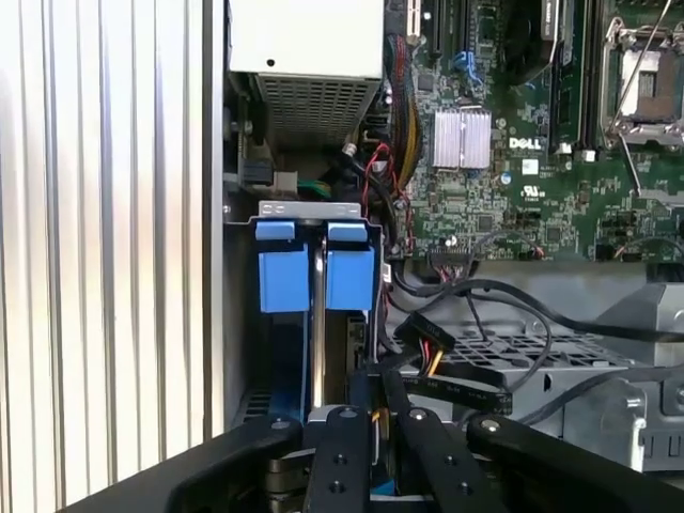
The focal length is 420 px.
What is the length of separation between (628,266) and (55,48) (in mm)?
488

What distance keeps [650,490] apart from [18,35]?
16.88 inches

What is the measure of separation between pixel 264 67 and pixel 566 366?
24.4cm

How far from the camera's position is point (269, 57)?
0.554ft

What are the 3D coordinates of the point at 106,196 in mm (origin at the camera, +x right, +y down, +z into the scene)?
(-183, -51, 325)

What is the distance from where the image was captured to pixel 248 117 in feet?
0.66

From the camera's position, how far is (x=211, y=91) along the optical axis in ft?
0.54

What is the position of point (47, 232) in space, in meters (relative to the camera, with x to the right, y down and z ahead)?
(-0.228, -0.023, 0.323)

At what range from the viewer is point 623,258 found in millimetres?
342

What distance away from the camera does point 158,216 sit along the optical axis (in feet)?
1.08

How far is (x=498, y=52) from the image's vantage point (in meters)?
0.32

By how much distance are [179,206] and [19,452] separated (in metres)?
0.23

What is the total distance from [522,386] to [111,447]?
32.0 centimetres

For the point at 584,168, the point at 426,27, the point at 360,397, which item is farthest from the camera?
the point at 584,168

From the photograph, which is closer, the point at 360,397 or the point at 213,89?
the point at 360,397

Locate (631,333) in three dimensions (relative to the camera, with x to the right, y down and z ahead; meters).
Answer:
(0.189, 0.047, 0.274)

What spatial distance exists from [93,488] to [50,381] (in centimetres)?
9.6

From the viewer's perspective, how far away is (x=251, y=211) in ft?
0.68

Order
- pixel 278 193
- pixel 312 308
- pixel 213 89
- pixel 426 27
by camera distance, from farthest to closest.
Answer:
pixel 426 27 → pixel 278 193 → pixel 312 308 → pixel 213 89

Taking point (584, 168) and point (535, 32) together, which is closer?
point (535, 32)

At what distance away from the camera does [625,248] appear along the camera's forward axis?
0.34 metres

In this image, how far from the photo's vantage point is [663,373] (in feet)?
0.75

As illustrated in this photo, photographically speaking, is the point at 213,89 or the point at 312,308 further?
the point at 312,308
